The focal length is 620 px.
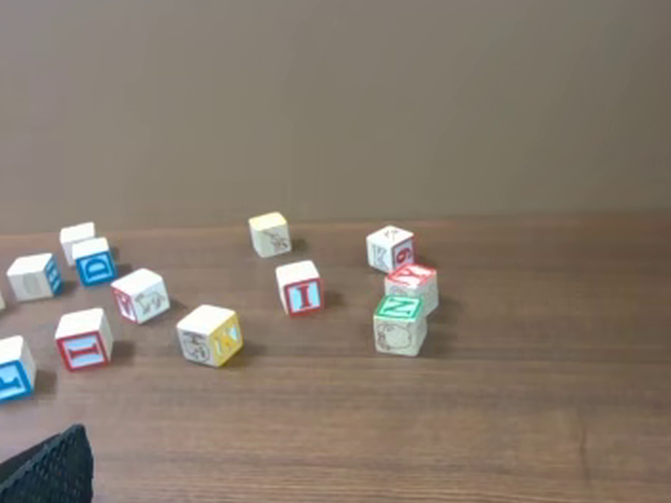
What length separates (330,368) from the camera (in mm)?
423

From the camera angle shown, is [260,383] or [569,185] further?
[569,185]

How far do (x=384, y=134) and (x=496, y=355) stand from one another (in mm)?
267

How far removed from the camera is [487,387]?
1.256 feet

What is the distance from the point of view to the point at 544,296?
46.9 centimetres

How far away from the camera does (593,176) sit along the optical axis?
1.901 ft

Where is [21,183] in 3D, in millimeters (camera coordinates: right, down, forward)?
(-332, -72, 687)

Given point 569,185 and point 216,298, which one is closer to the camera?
point 216,298

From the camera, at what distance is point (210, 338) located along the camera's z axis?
0.43 m

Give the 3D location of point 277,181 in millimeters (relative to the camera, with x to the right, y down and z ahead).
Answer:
(-58, -71, 639)

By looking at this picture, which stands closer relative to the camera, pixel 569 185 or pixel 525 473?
pixel 525 473

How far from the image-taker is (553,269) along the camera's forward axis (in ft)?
1.65

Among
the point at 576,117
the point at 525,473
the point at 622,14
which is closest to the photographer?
the point at 525,473

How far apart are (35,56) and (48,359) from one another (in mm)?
311

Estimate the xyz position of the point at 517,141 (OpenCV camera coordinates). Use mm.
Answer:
(175, -105, 577)

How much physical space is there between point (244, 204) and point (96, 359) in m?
0.25

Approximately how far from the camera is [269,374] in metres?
0.42

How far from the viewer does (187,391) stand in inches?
16.54

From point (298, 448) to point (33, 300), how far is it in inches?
12.79

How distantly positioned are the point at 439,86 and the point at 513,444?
0.35 metres

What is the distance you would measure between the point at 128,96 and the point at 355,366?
0.37 meters

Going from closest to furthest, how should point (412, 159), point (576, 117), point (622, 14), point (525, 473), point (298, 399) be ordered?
point (525, 473), point (298, 399), point (622, 14), point (576, 117), point (412, 159)

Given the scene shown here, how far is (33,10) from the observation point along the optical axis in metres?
0.59
